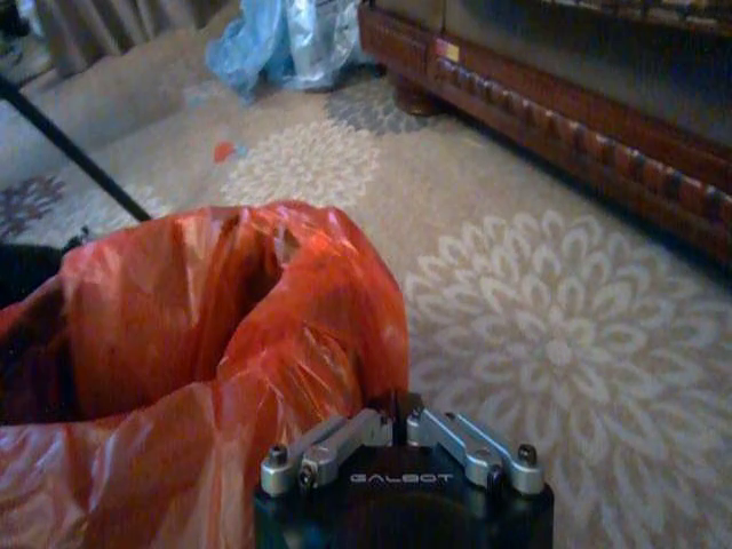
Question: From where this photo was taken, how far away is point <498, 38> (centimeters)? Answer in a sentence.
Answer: From the viewpoint of this photo, point <498, 38> is 57.9 centimeters away.

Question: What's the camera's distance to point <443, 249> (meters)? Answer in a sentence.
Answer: The depth of point <443, 249> is 0.604 meters.

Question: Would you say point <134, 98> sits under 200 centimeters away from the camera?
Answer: Yes.

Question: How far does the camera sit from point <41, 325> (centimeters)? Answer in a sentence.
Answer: Measured from the camera, point <41, 325> is 24.1 centimeters away.

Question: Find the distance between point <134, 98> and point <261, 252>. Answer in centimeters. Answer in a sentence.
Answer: Point <134, 98> and point <261, 252> sit about 117.2 centimeters from each other.

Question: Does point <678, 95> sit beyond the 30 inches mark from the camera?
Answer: No.

